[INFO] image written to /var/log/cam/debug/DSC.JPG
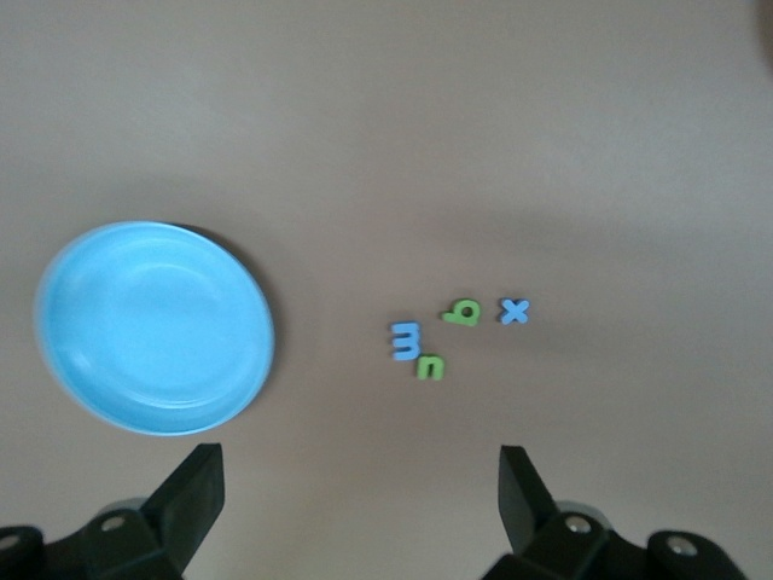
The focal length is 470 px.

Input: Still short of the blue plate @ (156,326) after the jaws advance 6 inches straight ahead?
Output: Yes
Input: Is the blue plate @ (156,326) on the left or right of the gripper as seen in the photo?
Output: Left
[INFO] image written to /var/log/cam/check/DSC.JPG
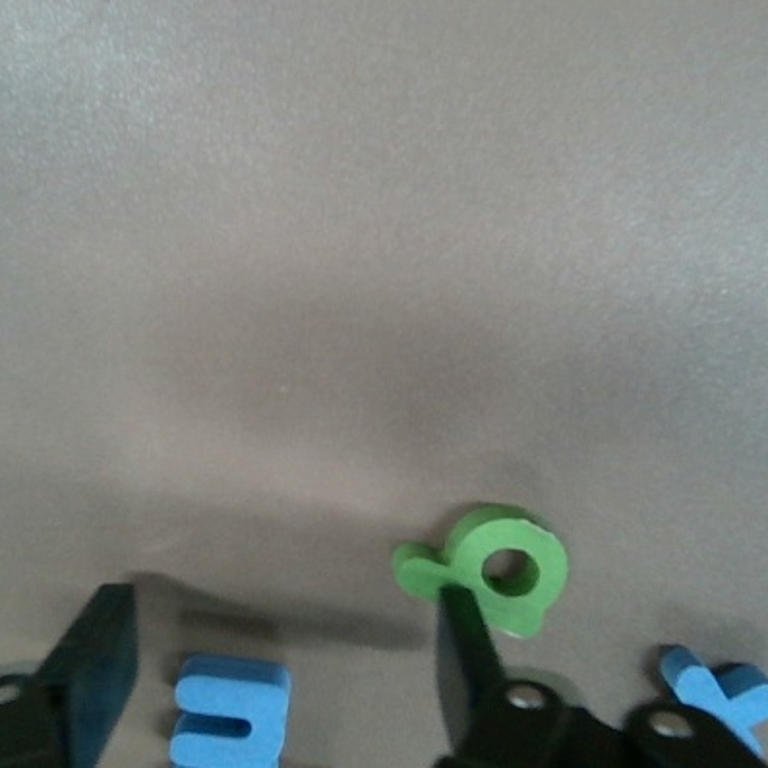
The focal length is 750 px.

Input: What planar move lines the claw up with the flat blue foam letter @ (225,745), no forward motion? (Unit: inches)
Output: 0.5 inches left / 0.8 inches down
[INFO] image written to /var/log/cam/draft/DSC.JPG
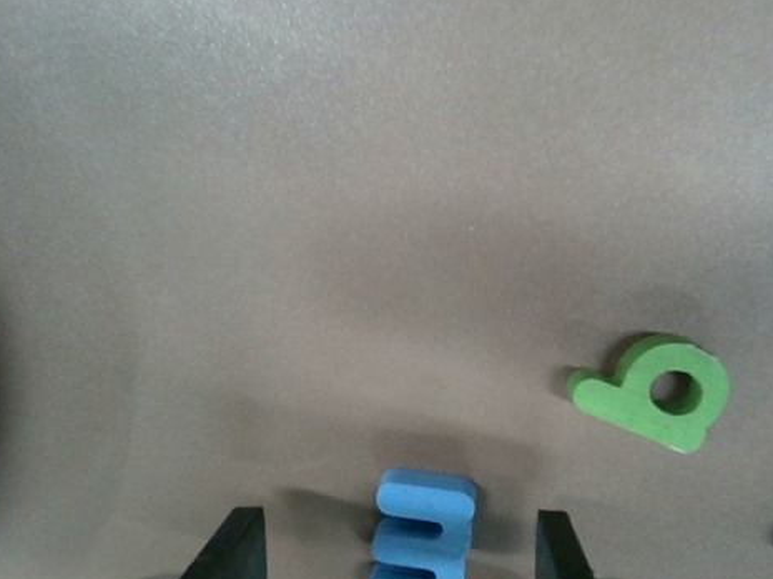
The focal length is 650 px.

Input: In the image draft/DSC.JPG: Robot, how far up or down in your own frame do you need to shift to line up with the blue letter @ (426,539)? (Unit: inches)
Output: 0.3 inches up
